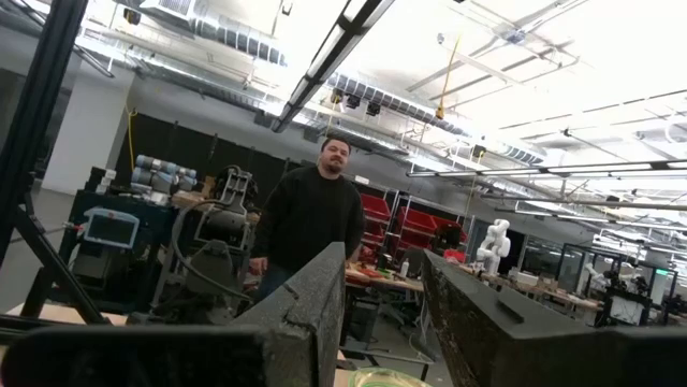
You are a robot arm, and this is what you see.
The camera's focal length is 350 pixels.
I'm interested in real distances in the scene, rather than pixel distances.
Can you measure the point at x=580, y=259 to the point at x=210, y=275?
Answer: approximately 609.9 centimetres
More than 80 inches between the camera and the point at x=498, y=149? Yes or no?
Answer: yes
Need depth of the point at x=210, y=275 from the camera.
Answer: approximately 48.1 centimetres
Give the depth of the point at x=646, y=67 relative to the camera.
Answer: approximately 266.3 centimetres
